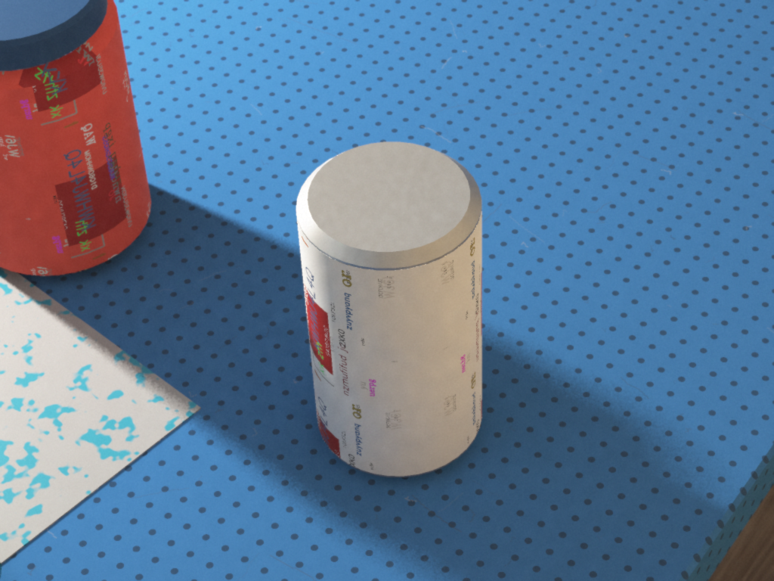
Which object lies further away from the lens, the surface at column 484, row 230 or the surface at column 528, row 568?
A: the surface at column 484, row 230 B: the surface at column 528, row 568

A: the surface at column 484, row 230

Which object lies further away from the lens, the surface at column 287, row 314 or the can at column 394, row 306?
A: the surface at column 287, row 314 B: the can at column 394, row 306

A: the surface at column 287, row 314

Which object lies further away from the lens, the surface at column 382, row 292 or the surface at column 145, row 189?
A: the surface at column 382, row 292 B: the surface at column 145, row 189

B: the surface at column 145, row 189

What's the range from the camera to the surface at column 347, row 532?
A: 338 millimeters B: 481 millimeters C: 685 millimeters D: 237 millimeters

C: 685 millimeters

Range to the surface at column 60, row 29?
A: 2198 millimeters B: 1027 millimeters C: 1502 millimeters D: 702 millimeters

D: 702 millimeters

